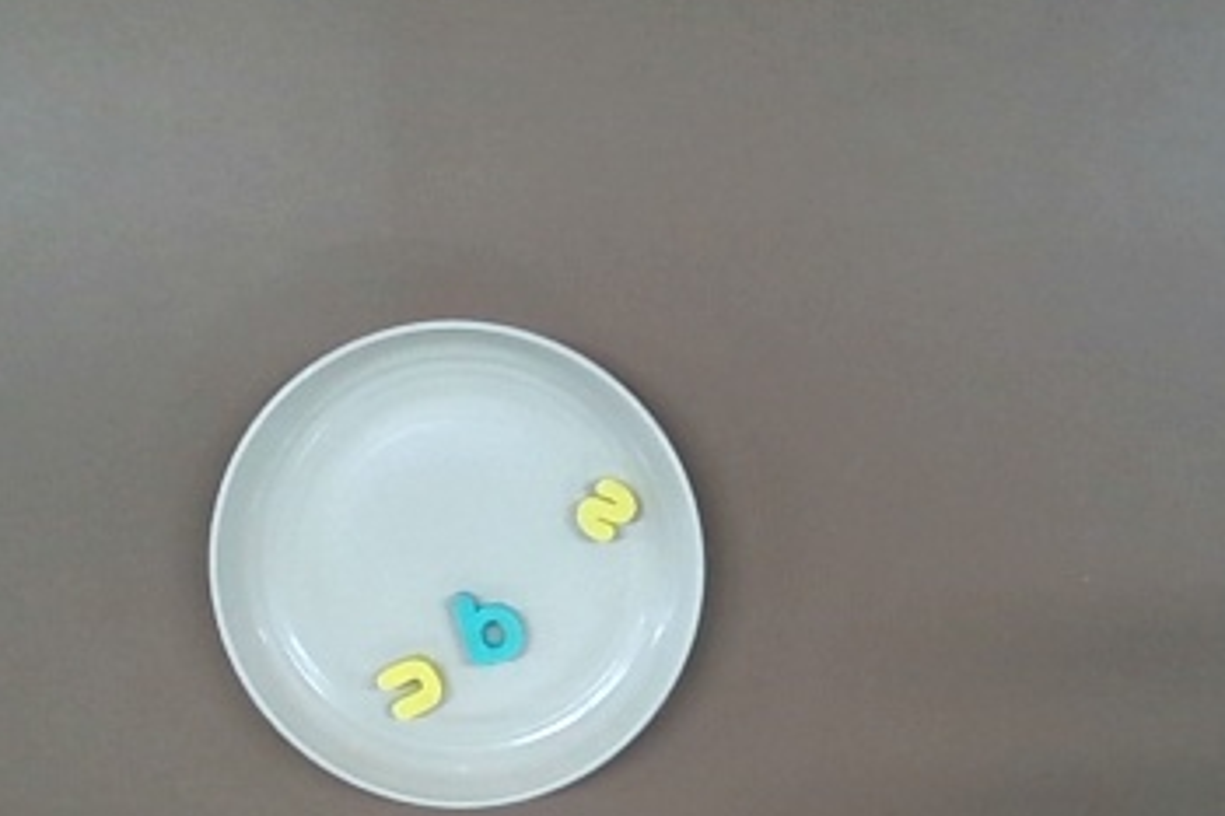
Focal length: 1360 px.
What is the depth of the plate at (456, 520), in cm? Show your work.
True span ≈ 19.7 cm
Opposite edges: (211, 565), (701, 565)
Span in the image = 701 - 211 = 490 px
Depth = focal length * true span / span in the image = 1360 * 19.7 / 490 = 54.7 cm
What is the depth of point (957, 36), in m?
0.525
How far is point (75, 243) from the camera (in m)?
0.545
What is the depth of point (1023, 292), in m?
0.542
